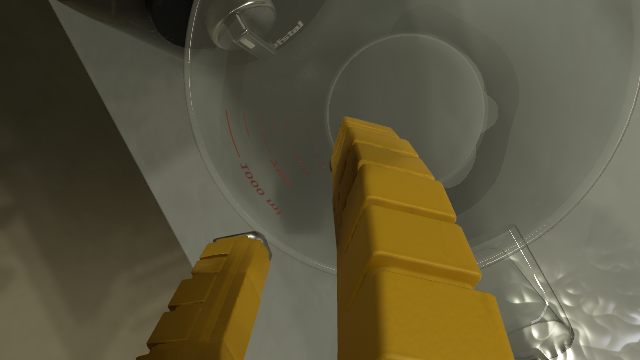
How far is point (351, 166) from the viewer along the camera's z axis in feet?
0.27

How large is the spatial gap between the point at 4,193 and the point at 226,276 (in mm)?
911

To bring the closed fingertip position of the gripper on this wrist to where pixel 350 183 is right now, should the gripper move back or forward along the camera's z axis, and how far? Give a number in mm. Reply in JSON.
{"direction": "back", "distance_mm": 60}

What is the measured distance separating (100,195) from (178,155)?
2.831 feet

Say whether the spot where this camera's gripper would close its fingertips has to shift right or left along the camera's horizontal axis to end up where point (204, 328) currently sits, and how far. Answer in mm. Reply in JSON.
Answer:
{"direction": "left", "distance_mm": 35}

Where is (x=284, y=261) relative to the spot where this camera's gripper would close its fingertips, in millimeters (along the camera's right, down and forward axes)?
(-29, 37, 130)

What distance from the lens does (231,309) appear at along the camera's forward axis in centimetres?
11.0

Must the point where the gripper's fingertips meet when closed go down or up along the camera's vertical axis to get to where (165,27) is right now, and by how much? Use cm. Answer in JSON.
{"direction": "up", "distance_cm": 8.9}

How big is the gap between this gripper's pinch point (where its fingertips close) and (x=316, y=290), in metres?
0.14

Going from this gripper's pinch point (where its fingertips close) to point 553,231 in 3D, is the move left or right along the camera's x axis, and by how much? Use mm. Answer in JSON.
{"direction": "right", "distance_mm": 135}

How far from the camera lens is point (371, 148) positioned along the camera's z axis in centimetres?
8.6

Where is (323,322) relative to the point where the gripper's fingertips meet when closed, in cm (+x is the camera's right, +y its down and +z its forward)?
(-0.1, 7.9, 12.6)

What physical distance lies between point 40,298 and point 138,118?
670mm

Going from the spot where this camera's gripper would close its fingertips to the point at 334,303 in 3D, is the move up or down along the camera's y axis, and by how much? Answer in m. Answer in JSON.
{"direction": "down", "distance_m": 0.065}

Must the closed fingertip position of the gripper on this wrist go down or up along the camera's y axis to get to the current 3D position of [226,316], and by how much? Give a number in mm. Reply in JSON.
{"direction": "down", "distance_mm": 18}

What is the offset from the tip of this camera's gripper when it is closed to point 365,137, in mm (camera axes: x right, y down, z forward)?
(8, -31, -47)

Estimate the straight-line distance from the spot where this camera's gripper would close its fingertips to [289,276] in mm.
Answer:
140

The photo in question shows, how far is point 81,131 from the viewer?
1.06m

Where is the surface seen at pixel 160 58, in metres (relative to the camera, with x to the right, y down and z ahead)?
(-0.118, -0.090, 0.281)

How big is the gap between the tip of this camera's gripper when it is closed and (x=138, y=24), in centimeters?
13.6
